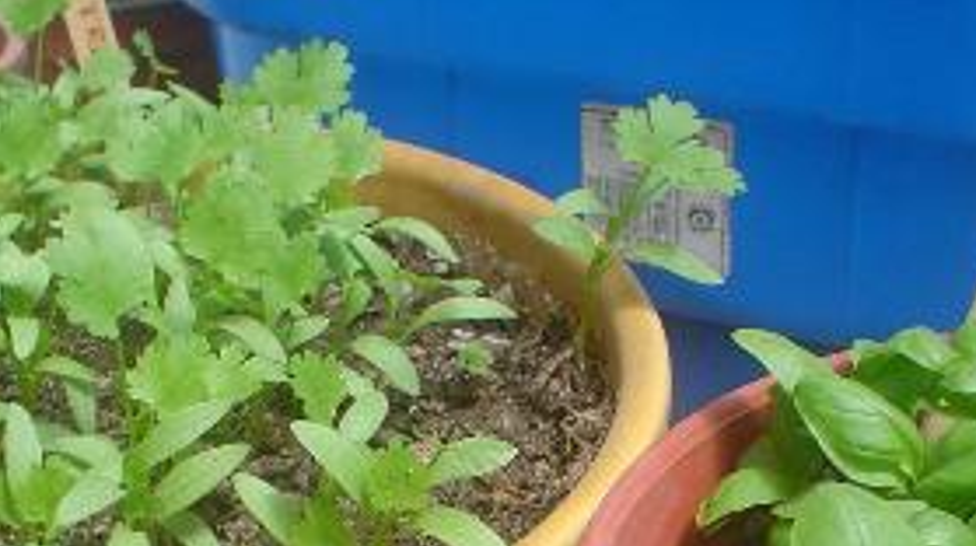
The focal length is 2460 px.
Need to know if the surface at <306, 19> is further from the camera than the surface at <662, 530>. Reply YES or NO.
YES
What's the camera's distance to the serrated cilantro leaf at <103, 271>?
476 mm
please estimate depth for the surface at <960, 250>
626 mm
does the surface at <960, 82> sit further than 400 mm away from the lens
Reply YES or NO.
YES
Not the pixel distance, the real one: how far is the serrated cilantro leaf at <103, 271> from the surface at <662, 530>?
119 mm
